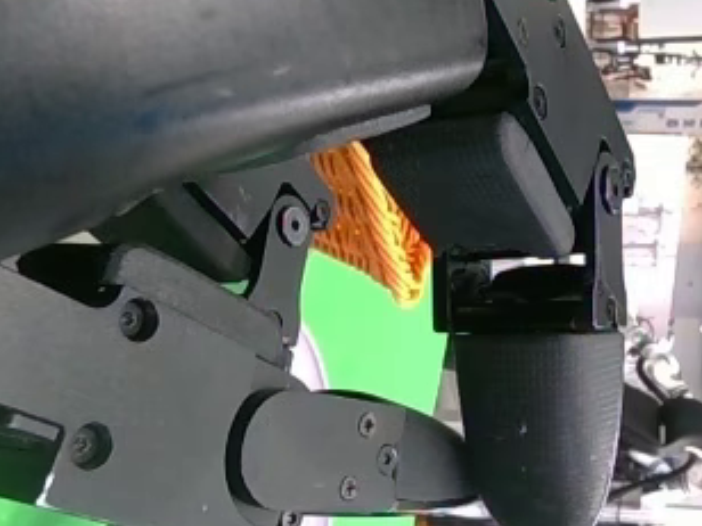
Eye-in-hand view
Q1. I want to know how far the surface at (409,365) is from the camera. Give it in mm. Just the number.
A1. 779

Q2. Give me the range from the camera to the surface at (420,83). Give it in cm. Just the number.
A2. 8.2

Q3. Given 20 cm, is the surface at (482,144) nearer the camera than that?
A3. Yep

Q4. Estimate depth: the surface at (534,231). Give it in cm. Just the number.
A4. 12.2

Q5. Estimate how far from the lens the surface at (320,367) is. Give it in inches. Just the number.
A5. 20.3

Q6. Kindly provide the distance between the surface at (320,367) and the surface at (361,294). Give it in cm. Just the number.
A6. 14.0

